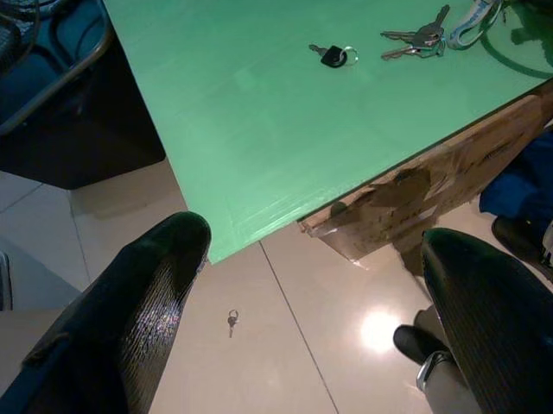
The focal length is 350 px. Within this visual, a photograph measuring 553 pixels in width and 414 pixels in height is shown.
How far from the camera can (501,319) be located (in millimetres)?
66

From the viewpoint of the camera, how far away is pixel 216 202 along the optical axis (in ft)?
1.069

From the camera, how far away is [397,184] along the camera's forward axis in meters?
0.333

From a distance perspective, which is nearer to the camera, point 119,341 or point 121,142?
point 119,341

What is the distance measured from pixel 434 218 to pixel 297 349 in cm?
41.7

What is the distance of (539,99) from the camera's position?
11.67 inches

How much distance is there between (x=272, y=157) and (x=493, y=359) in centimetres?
26.9

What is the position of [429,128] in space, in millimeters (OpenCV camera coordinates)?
(125, -70, 291)

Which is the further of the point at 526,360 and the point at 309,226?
the point at 309,226

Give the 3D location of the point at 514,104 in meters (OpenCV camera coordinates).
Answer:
(0.195, -0.089, 0.287)

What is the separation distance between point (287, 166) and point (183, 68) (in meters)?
0.164

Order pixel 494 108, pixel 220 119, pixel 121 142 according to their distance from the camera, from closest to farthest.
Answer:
pixel 494 108
pixel 220 119
pixel 121 142

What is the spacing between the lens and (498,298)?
6.7 cm

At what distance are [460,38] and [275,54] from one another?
0.545 ft

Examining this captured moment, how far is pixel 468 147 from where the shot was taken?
328 millimetres

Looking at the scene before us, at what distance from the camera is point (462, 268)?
0.078 meters

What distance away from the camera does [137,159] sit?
93.9 cm

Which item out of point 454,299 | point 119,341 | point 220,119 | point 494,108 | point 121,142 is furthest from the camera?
point 121,142

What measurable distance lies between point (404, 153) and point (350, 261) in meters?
0.529

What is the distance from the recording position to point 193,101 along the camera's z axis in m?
0.354

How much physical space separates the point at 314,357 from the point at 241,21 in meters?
0.680

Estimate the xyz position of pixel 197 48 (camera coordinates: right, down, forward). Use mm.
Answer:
(-89, -173, 366)

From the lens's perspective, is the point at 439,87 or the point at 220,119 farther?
the point at 220,119
